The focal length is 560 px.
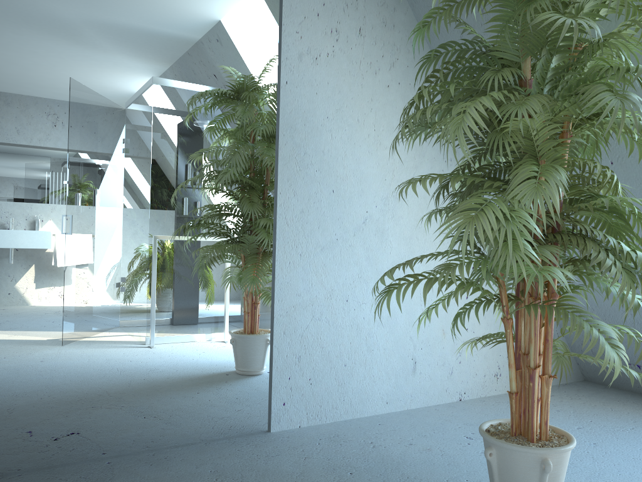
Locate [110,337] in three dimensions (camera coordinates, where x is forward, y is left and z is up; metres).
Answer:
(2.11, 0.80, -0.36)

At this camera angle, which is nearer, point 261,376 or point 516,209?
point 516,209

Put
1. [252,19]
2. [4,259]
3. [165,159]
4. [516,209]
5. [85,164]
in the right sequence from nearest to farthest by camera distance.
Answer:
[516,209]
[4,259]
[85,164]
[165,159]
[252,19]

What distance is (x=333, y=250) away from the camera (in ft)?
8.51

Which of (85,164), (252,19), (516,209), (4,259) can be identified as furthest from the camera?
(252,19)

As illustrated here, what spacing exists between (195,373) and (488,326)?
1.69 meters

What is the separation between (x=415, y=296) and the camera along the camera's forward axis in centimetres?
285

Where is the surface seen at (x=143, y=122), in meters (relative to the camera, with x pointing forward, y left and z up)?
(2.16, 0.69, 0.46)

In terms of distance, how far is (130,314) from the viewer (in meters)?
2.14

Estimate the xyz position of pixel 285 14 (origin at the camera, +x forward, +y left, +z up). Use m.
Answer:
(2.45, 0.16, 1.00)

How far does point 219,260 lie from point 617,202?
1.48m

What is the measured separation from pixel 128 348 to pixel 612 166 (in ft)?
7.30

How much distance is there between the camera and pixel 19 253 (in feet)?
6.39

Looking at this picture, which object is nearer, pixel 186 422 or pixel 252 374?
pixel 186 422

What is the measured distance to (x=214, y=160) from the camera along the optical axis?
7.58ft

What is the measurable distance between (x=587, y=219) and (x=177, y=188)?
4.93 feet

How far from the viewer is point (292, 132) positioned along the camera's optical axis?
248cm

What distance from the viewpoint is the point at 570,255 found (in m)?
1.94

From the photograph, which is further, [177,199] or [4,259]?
[177,199]

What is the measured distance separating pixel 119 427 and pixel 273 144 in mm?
1307

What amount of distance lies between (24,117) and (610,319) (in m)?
3.02

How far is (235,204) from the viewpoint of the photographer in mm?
2360

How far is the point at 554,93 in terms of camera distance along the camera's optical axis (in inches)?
64.4
